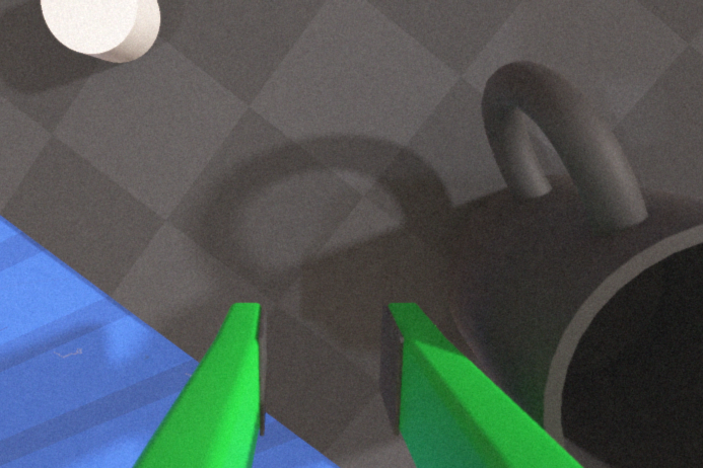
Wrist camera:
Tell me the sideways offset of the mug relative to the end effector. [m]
0.045 m right

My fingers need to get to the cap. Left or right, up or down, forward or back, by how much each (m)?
0.059 m left, 0.081 m up, 0.030 m forward

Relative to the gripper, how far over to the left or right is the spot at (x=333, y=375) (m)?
0.007 m right

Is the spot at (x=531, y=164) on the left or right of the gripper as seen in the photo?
right

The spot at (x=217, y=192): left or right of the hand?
left

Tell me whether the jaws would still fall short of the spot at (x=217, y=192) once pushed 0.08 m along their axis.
no

